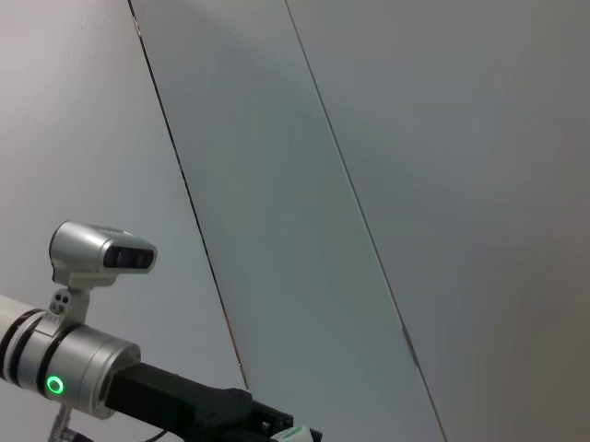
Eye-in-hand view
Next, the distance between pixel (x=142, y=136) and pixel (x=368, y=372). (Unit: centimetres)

58.6 cm

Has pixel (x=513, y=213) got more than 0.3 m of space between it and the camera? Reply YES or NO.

YES

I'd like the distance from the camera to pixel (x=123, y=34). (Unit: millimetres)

1066 mm

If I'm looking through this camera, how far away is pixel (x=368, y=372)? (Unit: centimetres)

73.3 cm

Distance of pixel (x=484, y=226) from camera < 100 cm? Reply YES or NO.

YES

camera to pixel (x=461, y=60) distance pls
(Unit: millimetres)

572 mm

